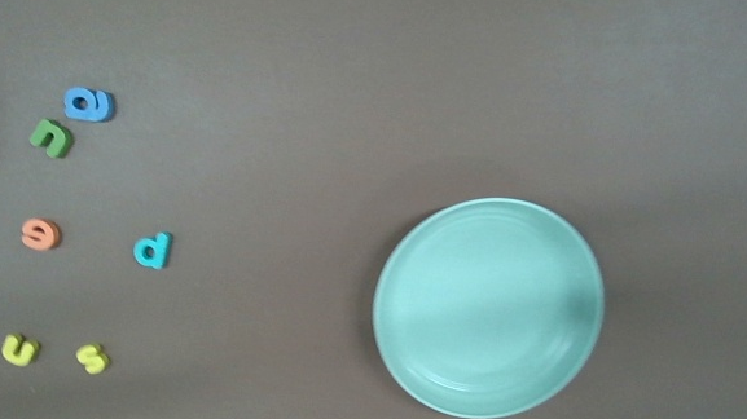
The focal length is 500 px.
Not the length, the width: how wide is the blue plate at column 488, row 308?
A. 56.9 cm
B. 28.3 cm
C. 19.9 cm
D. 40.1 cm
C
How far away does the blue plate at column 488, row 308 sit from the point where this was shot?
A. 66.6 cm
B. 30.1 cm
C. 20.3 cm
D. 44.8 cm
D
